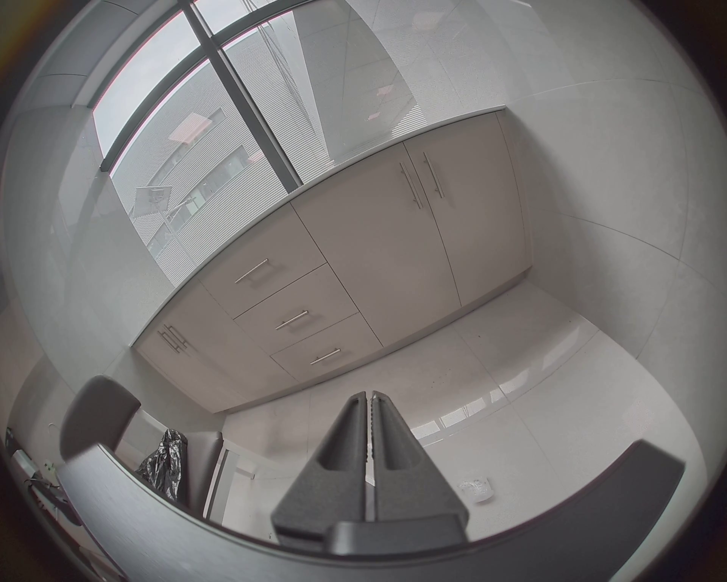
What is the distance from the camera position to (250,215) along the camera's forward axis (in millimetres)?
924

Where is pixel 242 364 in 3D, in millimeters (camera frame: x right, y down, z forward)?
(-560, 336, 787)

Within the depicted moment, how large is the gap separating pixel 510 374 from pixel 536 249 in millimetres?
535

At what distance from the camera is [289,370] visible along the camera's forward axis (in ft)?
2.731

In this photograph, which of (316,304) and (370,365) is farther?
(370,365)

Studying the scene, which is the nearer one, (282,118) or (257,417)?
(282,118)

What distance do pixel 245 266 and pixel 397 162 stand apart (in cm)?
58.0

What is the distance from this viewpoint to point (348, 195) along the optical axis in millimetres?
536

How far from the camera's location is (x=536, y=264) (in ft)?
2.319

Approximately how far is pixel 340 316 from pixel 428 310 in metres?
0.348

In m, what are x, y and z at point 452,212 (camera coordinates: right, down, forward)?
(0.295, -0.262, 0.592)

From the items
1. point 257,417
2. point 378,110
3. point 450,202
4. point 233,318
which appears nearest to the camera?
point 450,202

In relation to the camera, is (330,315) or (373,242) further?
(330,315)

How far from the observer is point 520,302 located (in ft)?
2.495

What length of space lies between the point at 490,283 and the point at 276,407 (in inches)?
49.72

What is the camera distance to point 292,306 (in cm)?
68.2

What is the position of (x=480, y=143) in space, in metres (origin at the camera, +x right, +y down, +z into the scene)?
(0.382, -0.482, 0.488)

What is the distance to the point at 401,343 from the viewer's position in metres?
0.906

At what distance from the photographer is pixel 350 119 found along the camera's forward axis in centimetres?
77.1

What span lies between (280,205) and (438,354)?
32.24 inches

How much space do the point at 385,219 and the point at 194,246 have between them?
118.8 cm

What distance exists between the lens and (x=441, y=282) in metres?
0.711

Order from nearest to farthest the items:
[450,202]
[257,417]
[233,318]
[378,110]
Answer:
[450,202] < [233,318] < [378,110] < [257,417]
